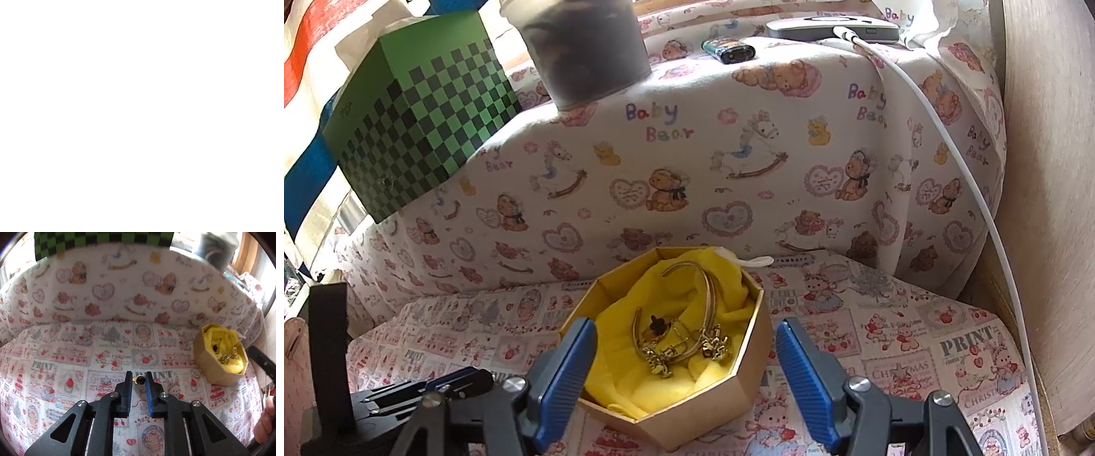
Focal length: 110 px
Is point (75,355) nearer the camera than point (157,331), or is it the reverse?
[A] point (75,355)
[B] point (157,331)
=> A
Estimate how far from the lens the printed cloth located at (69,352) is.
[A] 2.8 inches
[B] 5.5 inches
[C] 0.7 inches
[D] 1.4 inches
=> B
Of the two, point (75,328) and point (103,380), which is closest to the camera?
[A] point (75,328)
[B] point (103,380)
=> B
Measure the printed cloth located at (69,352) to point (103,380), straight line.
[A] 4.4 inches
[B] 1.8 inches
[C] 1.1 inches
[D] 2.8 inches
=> D
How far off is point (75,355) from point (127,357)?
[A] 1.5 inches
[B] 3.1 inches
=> B
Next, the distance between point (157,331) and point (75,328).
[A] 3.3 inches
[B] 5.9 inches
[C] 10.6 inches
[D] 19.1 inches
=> B
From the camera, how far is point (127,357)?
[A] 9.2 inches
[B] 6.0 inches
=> B
